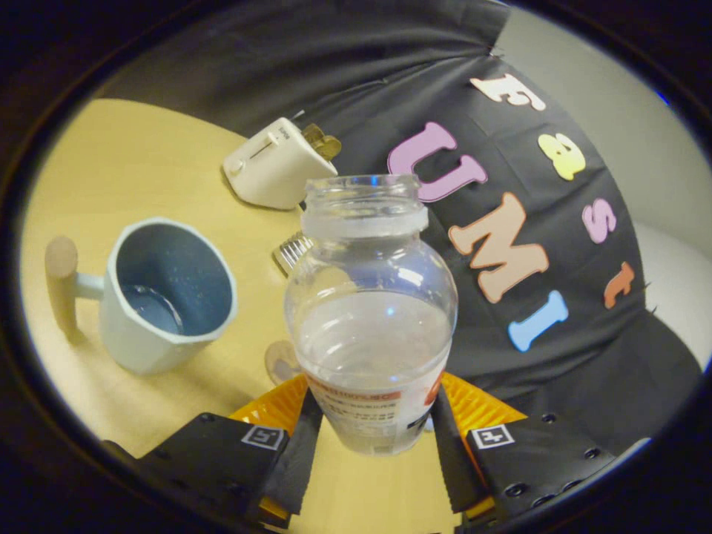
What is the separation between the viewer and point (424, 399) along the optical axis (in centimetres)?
8.5

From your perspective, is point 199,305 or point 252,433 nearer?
point 252,433

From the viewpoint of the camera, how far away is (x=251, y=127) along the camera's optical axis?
0.702 m

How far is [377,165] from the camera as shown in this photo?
81.8 cm

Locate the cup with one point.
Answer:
[161, 296]

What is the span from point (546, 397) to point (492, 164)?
43.17 inches

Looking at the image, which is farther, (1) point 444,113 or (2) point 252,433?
(1) point 444,113

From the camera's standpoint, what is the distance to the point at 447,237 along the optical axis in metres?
0.772

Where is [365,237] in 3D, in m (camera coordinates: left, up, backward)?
(-0.003, 0.010, -0.072)

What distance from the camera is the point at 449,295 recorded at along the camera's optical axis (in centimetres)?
8.4

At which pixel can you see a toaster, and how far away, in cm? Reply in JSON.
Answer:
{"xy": [277, 162], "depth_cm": 35.1}

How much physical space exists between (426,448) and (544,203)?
0.978 meters

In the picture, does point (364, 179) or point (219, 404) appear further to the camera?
point (219, 404)

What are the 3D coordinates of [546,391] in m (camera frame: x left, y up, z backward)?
(-0.759, -0.585, -0.629)

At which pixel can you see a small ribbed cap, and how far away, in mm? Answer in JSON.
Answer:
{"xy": [291, 251], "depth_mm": 368}

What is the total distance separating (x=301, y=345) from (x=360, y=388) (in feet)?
0.088

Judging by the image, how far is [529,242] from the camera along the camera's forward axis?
0.715 metres

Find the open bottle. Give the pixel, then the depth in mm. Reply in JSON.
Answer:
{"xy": [371, 312], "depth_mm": 74}

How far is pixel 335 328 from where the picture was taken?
0.076m

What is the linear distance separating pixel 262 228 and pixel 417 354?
0.395 m

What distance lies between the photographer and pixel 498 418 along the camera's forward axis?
2.76 inches
